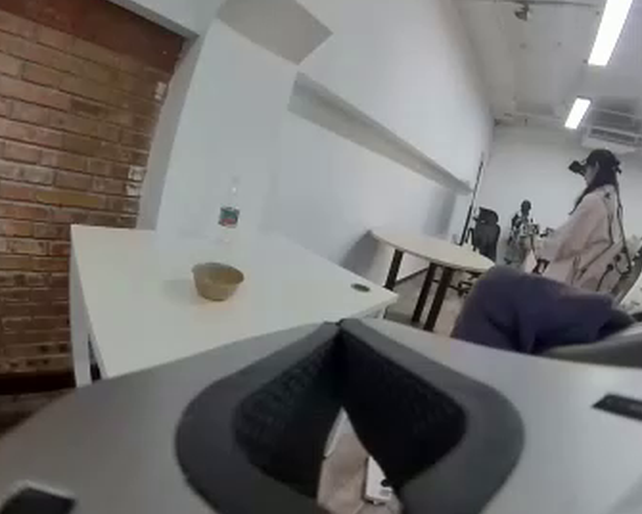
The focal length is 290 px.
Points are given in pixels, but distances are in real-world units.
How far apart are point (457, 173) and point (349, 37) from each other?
254.1 cm

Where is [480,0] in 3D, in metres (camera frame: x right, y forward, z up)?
(1.509, 1.753, 2.257)

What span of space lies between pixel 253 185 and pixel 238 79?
39.7 cm

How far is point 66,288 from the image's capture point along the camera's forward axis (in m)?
0.848

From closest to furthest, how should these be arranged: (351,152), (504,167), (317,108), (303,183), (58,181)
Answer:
1. (58,181)
2. (317,108)
3. (303,183)
4. (351,152)
5. (504,167)

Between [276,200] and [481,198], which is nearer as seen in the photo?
[276,200]

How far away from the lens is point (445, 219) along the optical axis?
3.823 metres

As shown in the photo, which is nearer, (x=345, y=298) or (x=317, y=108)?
(x=345, y=298)

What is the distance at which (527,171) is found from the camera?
156.80 inches

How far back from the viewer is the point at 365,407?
96 millimetres

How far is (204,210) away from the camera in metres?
0.951

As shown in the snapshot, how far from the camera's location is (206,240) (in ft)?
3.014

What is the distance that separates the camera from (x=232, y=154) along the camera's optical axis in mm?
945

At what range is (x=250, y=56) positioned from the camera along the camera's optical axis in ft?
2.684

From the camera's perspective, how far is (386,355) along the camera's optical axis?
0.280 ft

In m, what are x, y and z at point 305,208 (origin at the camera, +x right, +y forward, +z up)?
(-0.088, 1.641, 0.278)

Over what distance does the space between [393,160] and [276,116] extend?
4.694 feet

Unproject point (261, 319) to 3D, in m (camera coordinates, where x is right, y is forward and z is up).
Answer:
(-0.119, 0.594, -0.129)

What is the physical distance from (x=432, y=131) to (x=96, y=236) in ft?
8.128

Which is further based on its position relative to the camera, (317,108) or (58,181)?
(317,108)

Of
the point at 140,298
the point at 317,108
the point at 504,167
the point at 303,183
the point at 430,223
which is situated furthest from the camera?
the point at 504,167

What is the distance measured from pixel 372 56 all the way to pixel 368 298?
132.6 centimetres

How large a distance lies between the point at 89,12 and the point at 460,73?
3155 mm
